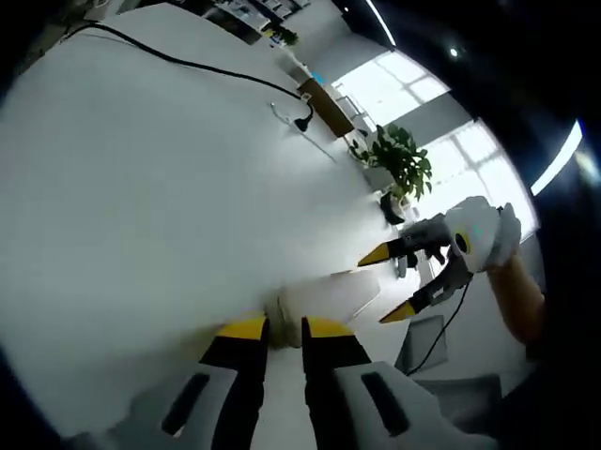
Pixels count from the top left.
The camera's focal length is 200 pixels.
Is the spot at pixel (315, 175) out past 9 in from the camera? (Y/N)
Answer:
Y
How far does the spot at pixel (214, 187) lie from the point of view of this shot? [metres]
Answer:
0.172 m
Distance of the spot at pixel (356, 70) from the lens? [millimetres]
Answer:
3174 mm
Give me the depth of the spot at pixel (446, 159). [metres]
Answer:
2.047 m
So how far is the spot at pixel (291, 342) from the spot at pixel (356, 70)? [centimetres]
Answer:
482.7 cm
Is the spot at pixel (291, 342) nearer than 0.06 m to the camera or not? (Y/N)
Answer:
N
